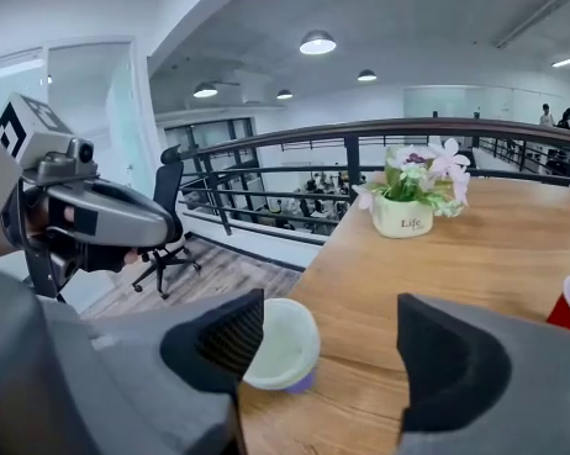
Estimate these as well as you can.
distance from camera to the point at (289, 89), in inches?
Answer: about 203.9 inches
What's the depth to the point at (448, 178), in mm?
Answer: about 227 millimeters
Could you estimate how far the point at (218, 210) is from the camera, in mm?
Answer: about 1840 millimeters
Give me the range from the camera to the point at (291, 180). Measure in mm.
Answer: about 6035 millimeters
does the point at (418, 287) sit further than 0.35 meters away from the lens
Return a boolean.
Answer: false
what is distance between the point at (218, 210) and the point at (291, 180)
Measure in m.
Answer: about 4.498 meters
